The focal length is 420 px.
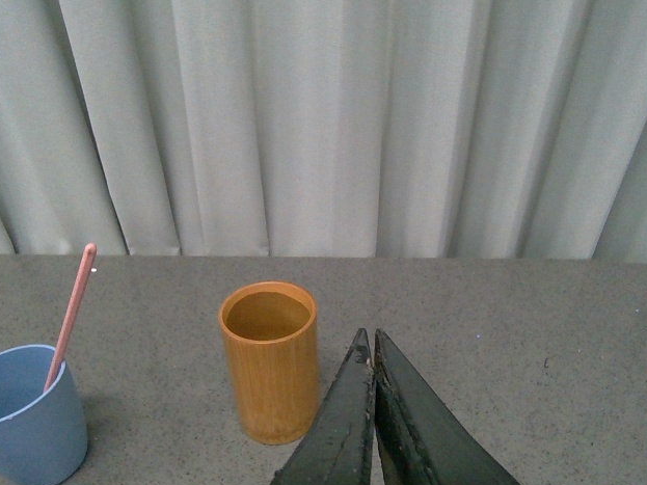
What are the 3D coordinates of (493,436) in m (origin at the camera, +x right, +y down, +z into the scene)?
(0.160, 0.182, 0.382)

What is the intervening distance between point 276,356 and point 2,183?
1.832 feet

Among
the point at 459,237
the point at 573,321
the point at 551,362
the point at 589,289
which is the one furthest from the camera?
the point at 459,237

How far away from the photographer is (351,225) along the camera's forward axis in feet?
2.05

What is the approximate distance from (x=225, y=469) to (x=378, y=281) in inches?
12.73

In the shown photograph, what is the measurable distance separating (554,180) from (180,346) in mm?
587

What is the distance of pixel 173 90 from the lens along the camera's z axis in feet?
1.77

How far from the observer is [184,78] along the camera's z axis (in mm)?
500

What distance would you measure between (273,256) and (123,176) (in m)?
0.25

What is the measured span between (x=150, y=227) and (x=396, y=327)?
0.39 meters

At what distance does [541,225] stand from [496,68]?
0.27 m

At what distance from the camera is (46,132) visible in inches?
21.73

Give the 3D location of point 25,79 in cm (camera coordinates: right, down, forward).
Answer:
(-37.4, -20.5, 51.8)

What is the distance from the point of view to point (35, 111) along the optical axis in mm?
538

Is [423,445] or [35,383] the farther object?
[35,383]

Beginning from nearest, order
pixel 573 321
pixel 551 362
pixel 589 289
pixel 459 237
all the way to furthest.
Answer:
pixel 551 362 < pixel 573 321 < pixel 589 289 < pixel 459 237

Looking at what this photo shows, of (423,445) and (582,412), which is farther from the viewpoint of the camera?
(582,412)

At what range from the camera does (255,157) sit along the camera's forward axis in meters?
0.58

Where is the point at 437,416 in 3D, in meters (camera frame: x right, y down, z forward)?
(0.019, 0.030, 0.070)

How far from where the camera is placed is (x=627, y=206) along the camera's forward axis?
0.64 m

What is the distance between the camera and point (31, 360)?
343 millimetres

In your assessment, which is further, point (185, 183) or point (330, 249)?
point (330, 249)

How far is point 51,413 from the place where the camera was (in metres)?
0.30
